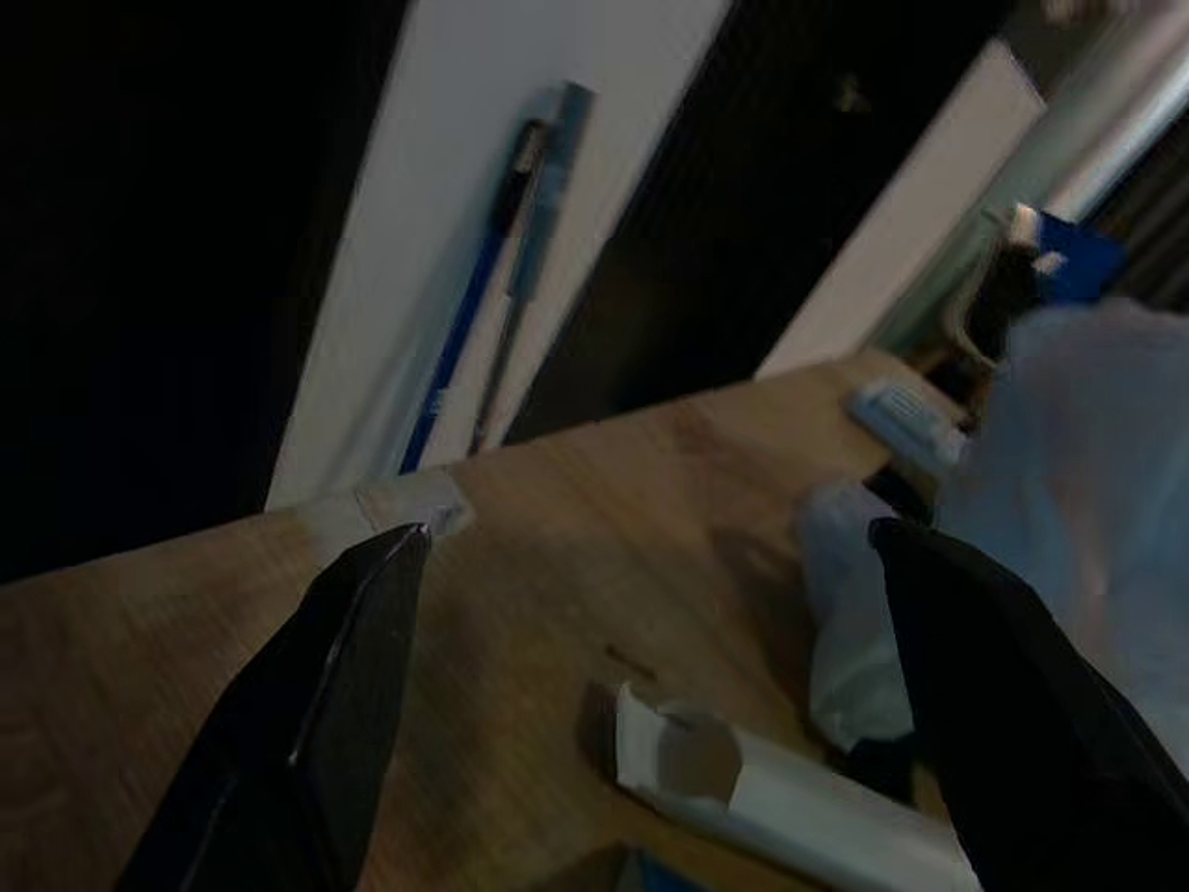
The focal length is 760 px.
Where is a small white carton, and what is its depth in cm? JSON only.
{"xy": [783, 790], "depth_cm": 19.1}
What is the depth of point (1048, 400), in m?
0.22
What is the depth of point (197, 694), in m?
0.17
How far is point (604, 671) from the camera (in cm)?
22.5
